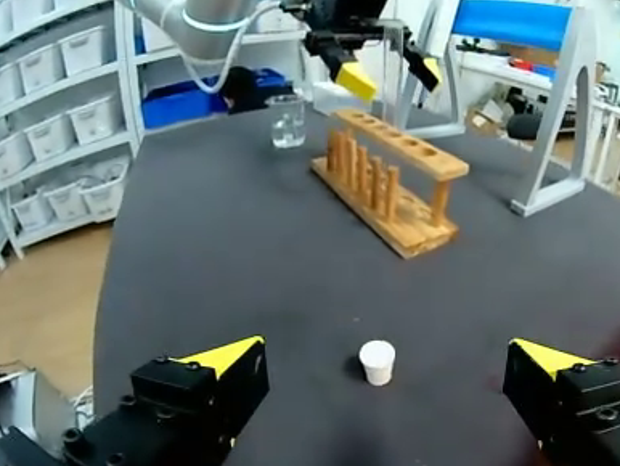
What's the z-distance of the stopper at 378,360 from the camera?
A: 192 millimetres
B: 90 millimetres
C: 20 millimetres
D: 42 millimetres
A

Let me know the depth of the spot at 519,16.
A: 198 millimetres
B: 311 millimetres
C: 490 millimetres
D: 125 millimetres
B

Estimate depth: the spot at 521,103.
A: 4830 millimetres
B: 2691 millimetres
B

What distance separates the spot at 460,309 from the camera?
A: 248 millimetres
B: 127 millimetres
A

Who is nearer to the camera, the spot at 453,87 or the spot at 489,172?
A: the spot at 453,87
B: the spot at 489,172
B

